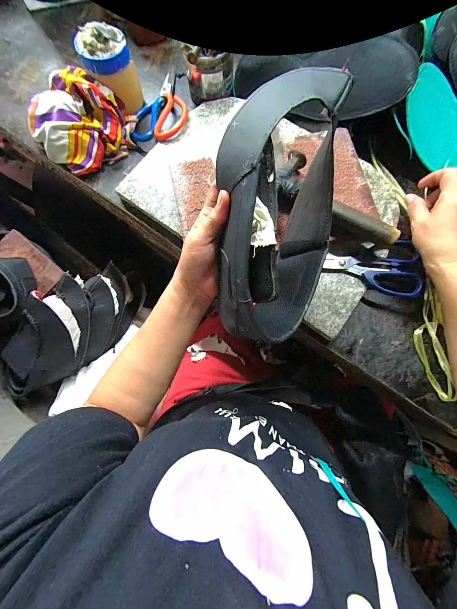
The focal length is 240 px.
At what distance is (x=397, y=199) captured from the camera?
36.7 cm

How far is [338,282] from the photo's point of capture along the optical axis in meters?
0.341

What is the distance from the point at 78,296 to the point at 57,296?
3.7 cm

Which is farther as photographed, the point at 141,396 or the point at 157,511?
the point at 141,396

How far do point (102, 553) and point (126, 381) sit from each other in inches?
6.69

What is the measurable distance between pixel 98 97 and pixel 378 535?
0.618 metres

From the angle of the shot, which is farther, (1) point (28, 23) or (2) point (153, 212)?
(1) point (28, 23)

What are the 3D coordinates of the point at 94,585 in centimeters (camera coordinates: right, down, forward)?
(-7.0, 14.7, 12.5)

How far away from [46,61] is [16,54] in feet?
0.203

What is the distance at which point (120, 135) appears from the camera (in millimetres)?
405

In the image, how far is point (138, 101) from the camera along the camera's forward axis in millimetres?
423

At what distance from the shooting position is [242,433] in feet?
0.898

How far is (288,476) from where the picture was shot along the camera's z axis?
0.768 ft

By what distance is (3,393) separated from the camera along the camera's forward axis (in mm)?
568

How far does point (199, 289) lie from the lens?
11.03 inches

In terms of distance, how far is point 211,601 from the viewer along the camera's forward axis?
12.7 cm

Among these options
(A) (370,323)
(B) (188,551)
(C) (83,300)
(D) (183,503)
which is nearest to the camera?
(B) (188,551)

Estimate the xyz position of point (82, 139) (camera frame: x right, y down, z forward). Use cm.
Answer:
(-23.4, -26.4, 38.2)

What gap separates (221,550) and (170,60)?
27.97 inches

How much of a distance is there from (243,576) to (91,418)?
0.199 m

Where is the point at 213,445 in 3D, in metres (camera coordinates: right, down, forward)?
(-0.015, 0.139, 0.236)

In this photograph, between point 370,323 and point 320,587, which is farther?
point 370,323

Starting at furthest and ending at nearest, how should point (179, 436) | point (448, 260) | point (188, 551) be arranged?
point (448, 260) → point (179, 436) → point (188, 551)
